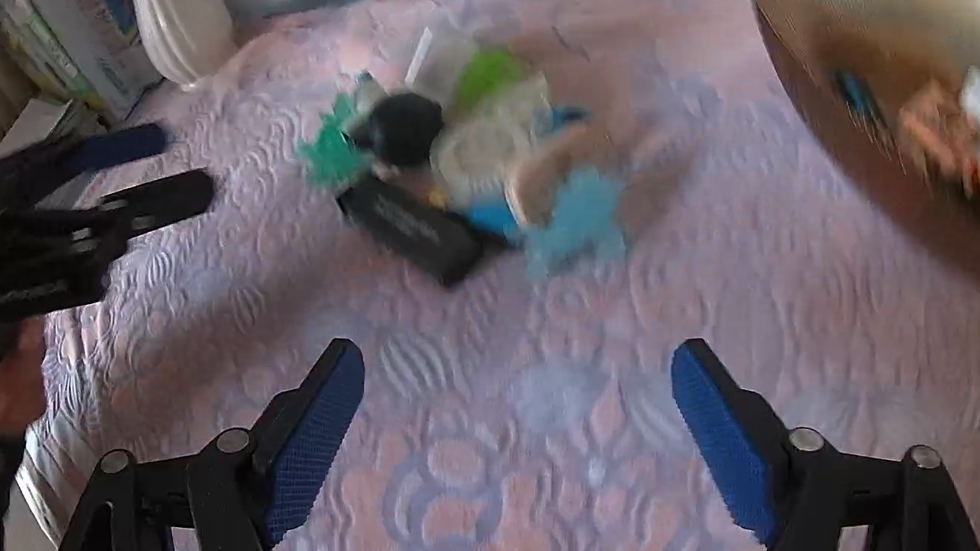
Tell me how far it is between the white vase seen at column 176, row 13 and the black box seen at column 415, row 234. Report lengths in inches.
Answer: 13.6 in.
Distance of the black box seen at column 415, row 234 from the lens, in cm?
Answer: 19.4 cm.
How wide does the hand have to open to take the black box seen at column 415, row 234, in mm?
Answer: 24 mm.
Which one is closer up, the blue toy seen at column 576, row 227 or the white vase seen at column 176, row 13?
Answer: The blue toy.
